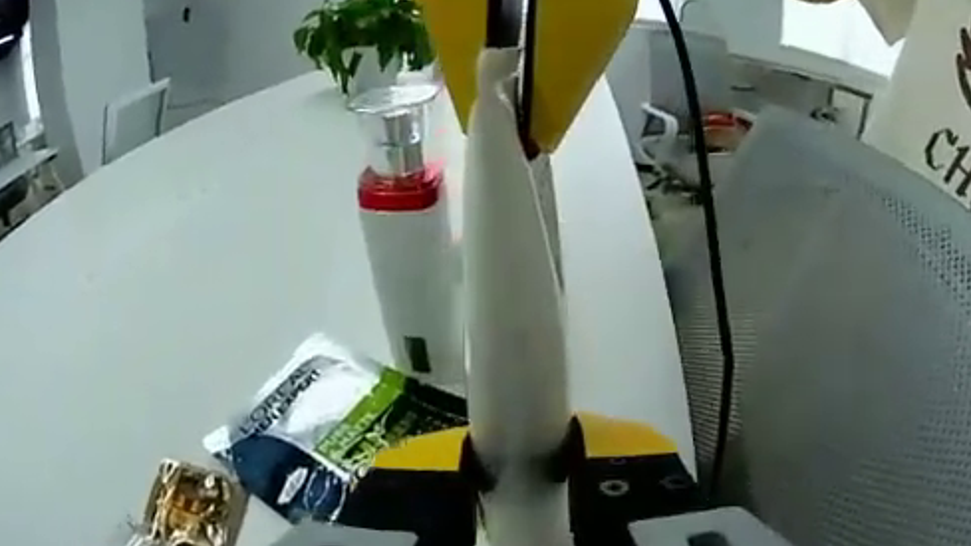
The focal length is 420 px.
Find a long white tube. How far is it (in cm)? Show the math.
Location: (517, 372)
Edges: (466, 306), (561, 298)
Size in pixels = sqrt((561 - 466)^2 + (306 - 298)^2) = 95 px
Actual size ≈ 1.7 cm
Depth = focal length * actual size / size in pixels = 420 * 1.7 / 95 = 7.5 cm
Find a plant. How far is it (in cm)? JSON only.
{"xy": [376, 18], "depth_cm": 85.3}
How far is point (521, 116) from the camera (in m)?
0.070
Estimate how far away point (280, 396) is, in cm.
21.5
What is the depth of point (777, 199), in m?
0.250
